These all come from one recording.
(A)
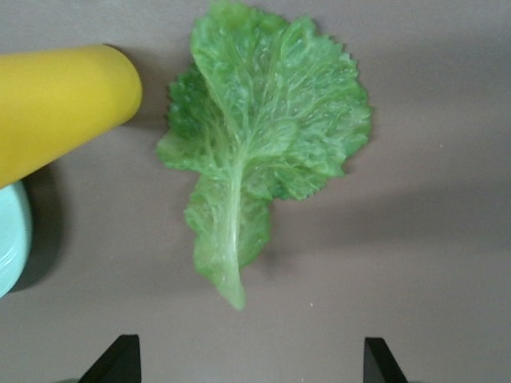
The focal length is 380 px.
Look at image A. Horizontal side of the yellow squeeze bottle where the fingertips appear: right
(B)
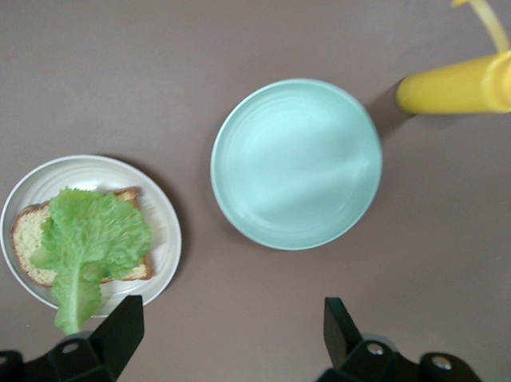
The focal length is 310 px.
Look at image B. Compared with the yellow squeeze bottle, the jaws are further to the left in the image.
